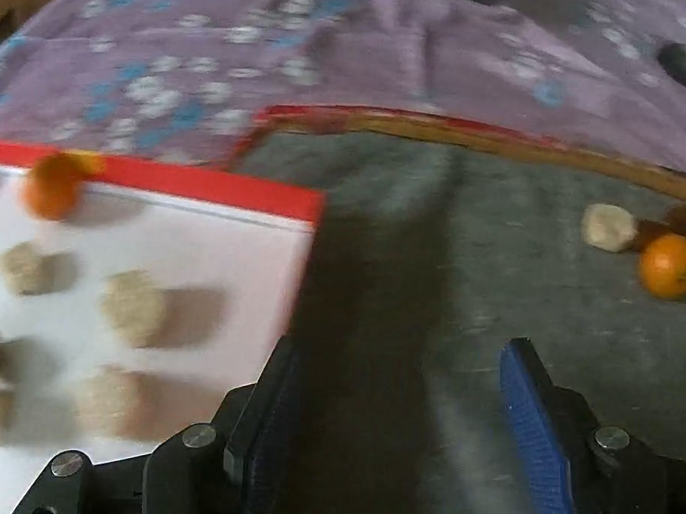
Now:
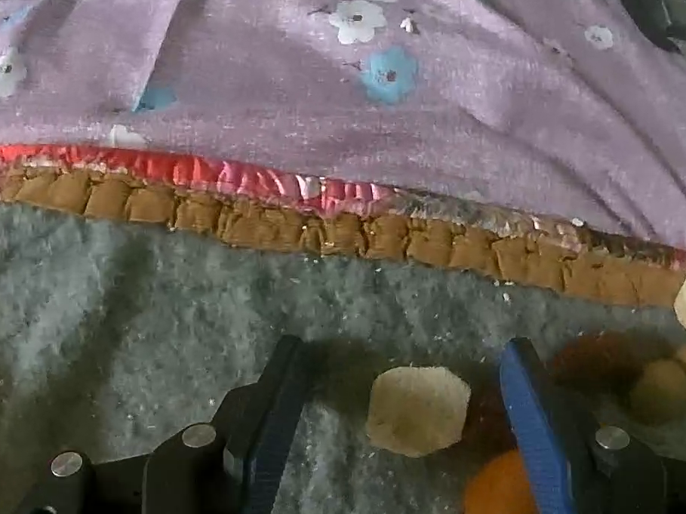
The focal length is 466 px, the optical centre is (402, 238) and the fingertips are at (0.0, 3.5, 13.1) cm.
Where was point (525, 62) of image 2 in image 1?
[619, 88]
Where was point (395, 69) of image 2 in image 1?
[553, 90]
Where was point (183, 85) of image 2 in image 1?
[441, 90]
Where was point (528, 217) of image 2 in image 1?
[636, 159]
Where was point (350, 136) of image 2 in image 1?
[542, 119]
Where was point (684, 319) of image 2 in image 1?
out of view
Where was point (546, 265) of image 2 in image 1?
[648, 178]
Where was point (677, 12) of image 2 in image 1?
out of view
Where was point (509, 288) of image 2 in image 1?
[634, 185]
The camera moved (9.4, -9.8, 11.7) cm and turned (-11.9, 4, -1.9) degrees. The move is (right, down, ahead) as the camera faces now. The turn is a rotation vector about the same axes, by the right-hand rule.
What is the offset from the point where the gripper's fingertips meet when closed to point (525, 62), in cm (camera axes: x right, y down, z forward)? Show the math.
In image 1: (619, 88)
Lens distortion: too large to triangulate
Estimated depth ~ 16.6 cm
Right of the camera ~ 4.7 cm
Down from the camera ~ -6.8 cm
Offset = (right, down, depth) - fingertips = (4.7, -6.8, 16.6) - (0.0, 3.5, 13.1) = (4.7, -10.3, 3.5) cm
Between the fingers? no
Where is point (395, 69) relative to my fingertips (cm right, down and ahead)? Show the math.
In image 1: (553, 90)
Lens distortion: too large to triangulate
Estimated depth ~ 17.0 cm
Right of the camera ~ -0.3 cm
Down from the camera ~ -6.5 cm
Offset = (right, down, depth) - fingertips = (-0.3, -6.5, 17.0) - (0.0, 3.5, 13.1) = (-0.3, -10.0, 3.9) cm
Between the fingers? no
